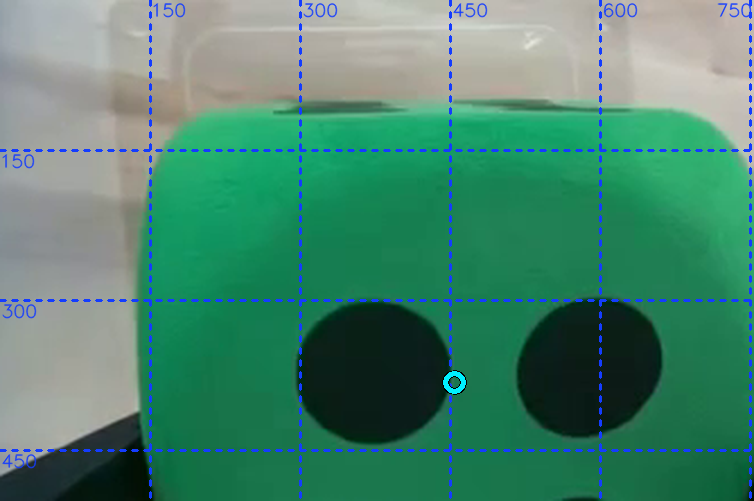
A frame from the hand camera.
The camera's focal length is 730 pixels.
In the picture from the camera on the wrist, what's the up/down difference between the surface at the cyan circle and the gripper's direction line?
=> 0.019 m up
